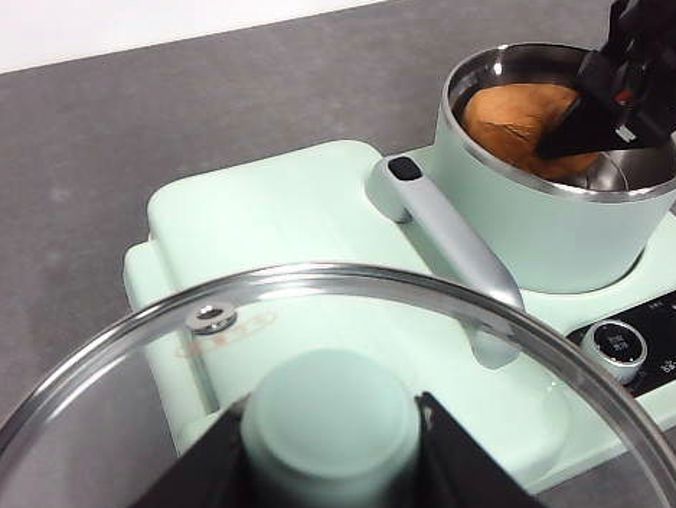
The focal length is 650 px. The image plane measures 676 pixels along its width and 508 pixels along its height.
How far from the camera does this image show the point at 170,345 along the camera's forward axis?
17.8 centimetres

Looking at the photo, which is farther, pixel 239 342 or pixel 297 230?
pixel 297 230

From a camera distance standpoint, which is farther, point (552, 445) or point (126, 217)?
point (126, 217)

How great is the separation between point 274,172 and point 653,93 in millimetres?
232

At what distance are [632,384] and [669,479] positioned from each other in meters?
0.24

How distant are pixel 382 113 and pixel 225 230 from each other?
0.955 ft

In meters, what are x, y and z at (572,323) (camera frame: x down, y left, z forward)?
(0.043, -0.144, 0.404)

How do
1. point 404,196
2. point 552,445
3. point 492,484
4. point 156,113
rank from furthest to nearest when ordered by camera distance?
point 156,113 > point 404,196 > point 552,445 > point 492,484

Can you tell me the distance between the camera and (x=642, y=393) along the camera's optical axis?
37.0cm

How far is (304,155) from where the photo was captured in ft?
1.48

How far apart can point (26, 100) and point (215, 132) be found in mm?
183

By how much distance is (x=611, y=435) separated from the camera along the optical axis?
0.529ft

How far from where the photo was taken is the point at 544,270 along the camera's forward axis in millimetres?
405

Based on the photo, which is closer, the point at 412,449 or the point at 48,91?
the point at 412,449

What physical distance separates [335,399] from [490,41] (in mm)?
704

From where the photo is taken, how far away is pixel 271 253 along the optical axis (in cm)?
38.7

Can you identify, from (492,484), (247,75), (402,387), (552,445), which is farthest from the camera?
(247,75)

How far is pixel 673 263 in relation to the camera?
0.44 meters

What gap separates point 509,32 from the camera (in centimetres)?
75.4

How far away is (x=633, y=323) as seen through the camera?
401 millimetres

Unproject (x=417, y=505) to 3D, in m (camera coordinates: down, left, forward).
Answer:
(0.039, -0.012, 0.101)

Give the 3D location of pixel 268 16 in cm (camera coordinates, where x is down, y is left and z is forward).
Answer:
(-26.7, 7.8, 74.0)

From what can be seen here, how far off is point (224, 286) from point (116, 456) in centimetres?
5.3
